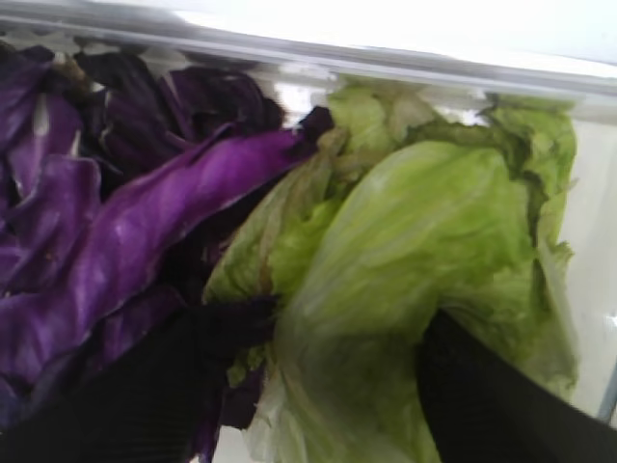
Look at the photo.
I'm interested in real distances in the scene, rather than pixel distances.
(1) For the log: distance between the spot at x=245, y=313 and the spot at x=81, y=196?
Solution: 5.4 centimetres
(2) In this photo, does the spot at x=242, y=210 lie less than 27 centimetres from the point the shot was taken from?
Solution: yes
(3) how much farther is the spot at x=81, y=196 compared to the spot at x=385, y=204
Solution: 2.8 centimetres
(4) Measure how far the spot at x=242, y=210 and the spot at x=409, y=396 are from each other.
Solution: 6.4 centimetres
